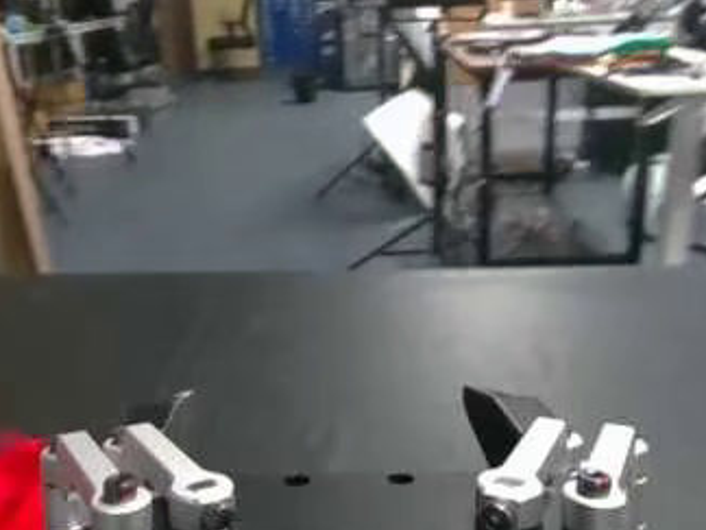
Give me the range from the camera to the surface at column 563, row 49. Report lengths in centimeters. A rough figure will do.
186 cm

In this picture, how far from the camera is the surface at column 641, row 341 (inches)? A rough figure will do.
21 in

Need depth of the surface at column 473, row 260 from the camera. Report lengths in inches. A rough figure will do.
104 in

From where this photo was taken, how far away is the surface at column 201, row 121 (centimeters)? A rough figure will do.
534 cm

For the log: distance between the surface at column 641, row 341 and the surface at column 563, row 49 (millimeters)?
1496 mm

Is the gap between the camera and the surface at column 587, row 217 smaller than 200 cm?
no

